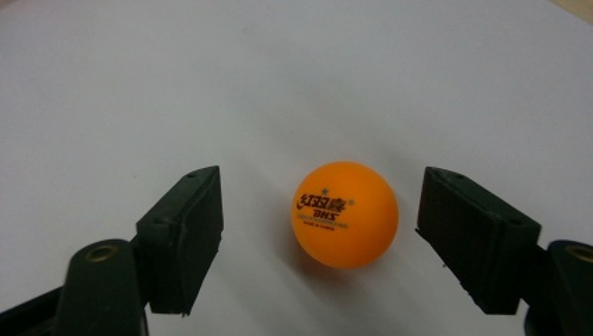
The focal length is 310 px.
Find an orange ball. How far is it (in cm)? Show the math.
Pixel: (344, 202)
Endpoints: (291, 215), (397, 215)
Size in the image = 397 - 291 = 106 px
Actual size: about 3.6 cm
Depth = focal length * actual size / size in the image = 310 * 3.6 / 106 = 10.5 cm
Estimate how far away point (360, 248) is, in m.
0.10
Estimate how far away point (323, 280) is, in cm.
12.4
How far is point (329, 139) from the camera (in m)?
0.14
